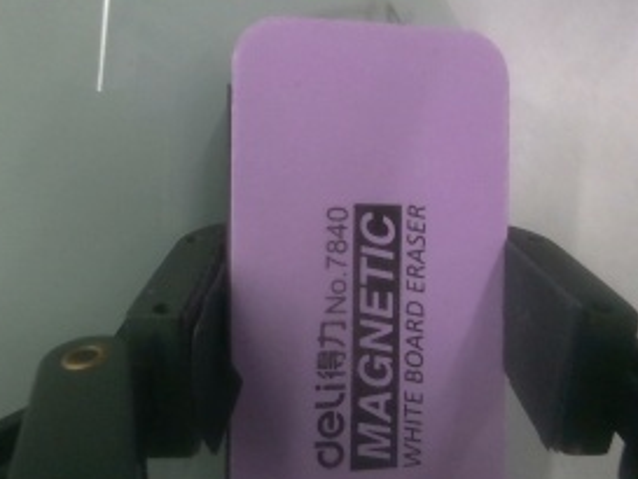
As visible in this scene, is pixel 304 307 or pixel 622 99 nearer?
pixel 304 307

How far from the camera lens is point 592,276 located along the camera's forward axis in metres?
0.074

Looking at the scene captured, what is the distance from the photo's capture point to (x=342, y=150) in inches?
3.10

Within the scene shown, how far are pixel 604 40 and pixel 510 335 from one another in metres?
0.170

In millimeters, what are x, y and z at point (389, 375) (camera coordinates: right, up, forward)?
(11, -21, 78)

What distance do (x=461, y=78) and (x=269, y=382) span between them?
57 millimetres

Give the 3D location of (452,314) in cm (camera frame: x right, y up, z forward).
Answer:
(2.1, -1.2, 8.0)

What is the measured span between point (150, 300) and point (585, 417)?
61 millimetres

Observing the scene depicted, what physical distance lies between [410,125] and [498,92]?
0.053 feet

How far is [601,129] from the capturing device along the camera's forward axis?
7.05 inches

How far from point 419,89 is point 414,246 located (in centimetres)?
2.5

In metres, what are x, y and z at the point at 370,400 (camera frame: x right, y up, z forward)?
(0.008, -0.024, 0.077)

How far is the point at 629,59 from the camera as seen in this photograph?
0.191 meters

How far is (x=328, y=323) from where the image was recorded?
0.076 m

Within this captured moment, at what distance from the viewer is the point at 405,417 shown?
0.078 metres

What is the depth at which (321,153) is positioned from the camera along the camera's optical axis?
7.8cm

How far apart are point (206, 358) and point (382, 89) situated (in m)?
0.049

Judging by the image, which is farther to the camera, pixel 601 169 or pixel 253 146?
pixel 601 169

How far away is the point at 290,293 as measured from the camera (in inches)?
2.99

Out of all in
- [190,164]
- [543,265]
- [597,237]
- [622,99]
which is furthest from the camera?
[622,99]

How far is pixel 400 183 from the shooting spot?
0.260 ft

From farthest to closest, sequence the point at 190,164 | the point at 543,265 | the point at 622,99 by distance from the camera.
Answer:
the point at 622,99 > the point at 190,164 > the point at 543,265

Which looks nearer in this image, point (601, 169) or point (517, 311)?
point (517, 311)
